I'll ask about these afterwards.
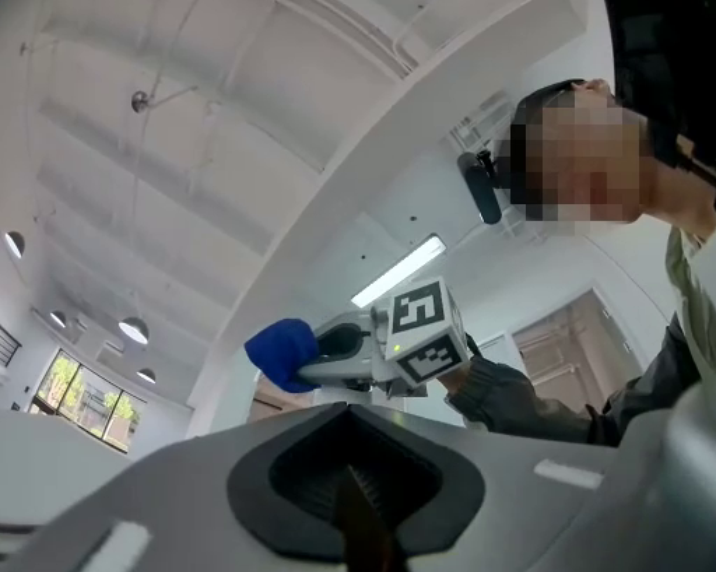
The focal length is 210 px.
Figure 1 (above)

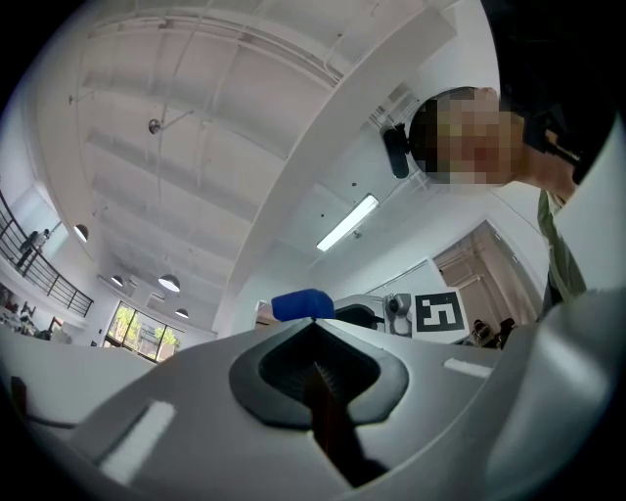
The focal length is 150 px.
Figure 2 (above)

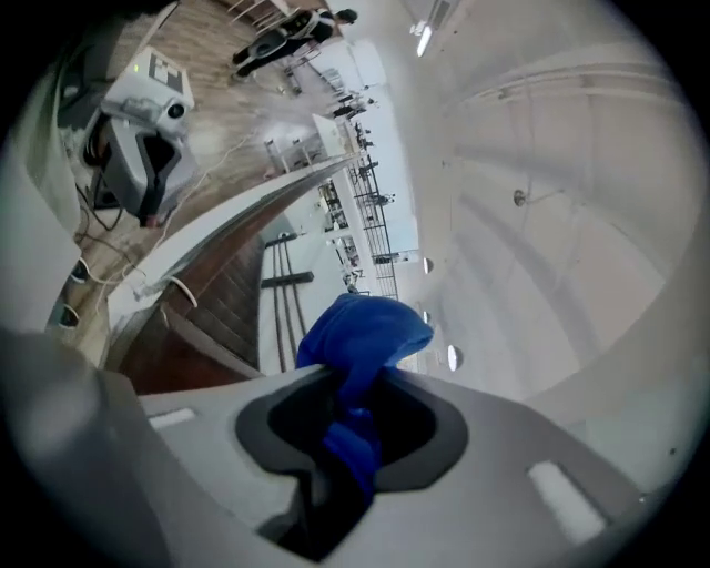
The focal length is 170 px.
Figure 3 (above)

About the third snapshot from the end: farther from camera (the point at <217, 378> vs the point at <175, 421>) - The point at <175, 421>.
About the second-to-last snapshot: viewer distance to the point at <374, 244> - 2.83 m.
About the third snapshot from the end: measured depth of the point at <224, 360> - 1.92 m.
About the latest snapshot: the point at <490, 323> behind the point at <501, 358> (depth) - 0.48 m.
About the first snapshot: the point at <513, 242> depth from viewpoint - 2.36 m.
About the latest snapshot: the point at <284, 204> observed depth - 0.64 m.
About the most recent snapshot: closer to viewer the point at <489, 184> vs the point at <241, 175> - The point at <241, 175>.
